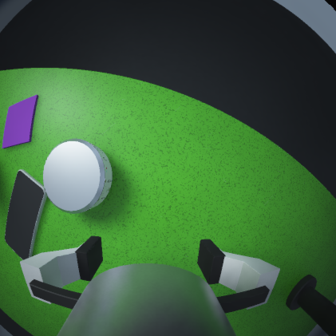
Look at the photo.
The phone at pixel (24, 214) lies at roughly 16.1 cm from the camera.
Along the camera's viewing axis, the tile at pixel (20, 122) is 17.3 cm out.
Seen from the camera, the point at (130, 121) lies further off than the can at pixel (77, 176) by about 4.3 cm.
The camera sees the point at (9, 281) at a depth of 14.9 cm.
From the lens, the point at (163, 164) is about 18.7 cm away.
Measured from the camera, the point at (214, 49) is 115.2 cm away.
Looking at the point at (130, 25) and the point at (45, 124), the camera sits closer to the point at (45, 124).
